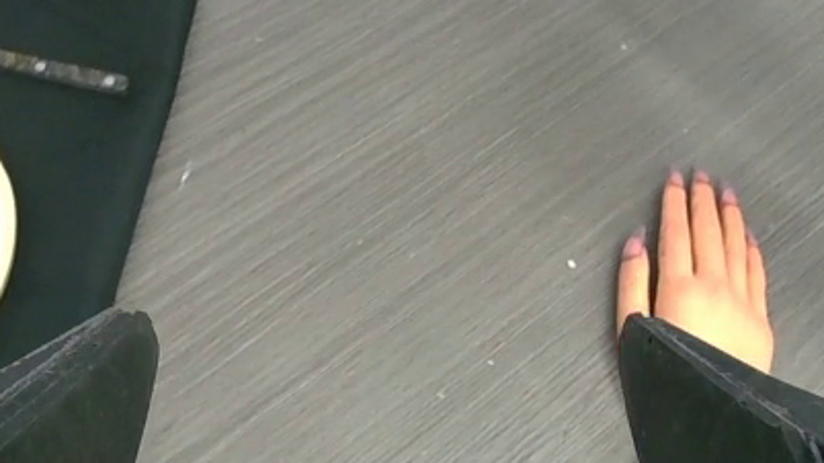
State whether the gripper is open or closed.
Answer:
It is open.
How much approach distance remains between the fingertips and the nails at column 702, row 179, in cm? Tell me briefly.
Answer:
Close to 26.1 centimeters.
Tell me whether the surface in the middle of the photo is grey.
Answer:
Yes, it's grey.
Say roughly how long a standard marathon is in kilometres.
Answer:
About 42 kilometres.
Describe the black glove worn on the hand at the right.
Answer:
The hand at the right isn't wearing a glove; it's bare, with painted nails.
